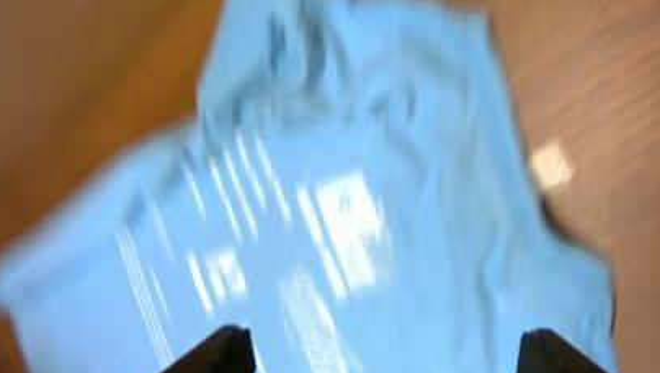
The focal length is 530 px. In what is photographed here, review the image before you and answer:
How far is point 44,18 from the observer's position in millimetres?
487

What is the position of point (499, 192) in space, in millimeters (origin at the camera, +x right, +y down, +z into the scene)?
(122, 4, 372)

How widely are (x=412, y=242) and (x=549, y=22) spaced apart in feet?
0.62

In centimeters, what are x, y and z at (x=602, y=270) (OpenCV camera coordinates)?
(18.1, 5.6, 33.9)

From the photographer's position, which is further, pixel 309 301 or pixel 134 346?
pixel 134 346

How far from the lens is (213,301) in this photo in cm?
53.7

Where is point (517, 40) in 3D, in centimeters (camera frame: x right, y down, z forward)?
(13.1, -10.2, 35.5)

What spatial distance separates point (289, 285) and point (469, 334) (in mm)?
167

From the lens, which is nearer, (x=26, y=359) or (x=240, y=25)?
(x=240, y=25)

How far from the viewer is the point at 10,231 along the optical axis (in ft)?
2.36

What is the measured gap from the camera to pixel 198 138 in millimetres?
511

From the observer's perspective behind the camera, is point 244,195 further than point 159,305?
No

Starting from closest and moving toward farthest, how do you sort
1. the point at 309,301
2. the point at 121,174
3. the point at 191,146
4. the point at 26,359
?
the point at 309,301 < the point at 191,146 < the point at 121,174 < the point at 26,359

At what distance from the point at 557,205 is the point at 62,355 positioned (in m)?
0.61

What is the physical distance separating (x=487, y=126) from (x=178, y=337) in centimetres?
38.5

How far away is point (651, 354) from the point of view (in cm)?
32.9

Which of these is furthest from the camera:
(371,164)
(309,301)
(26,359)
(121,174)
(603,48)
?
(26,359)

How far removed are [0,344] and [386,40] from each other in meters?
0.67

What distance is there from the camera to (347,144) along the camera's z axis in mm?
437

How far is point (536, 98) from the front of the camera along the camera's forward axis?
0.35 metres

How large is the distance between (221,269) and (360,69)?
23.8 centimetres

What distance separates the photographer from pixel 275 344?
0.50 meters

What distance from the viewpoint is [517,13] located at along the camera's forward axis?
1.157 feet
